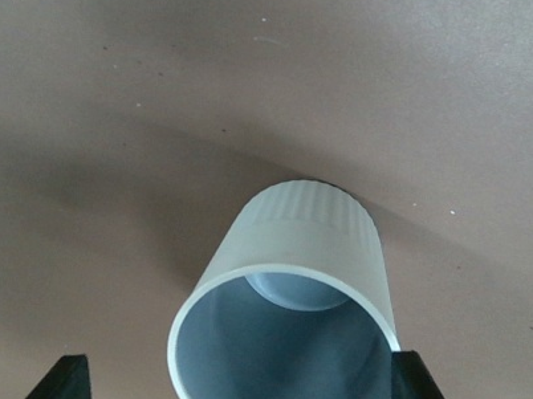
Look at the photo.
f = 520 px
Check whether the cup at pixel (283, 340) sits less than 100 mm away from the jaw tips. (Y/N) Y
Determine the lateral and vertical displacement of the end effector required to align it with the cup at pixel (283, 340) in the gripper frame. 15 mm right; 29 mm down
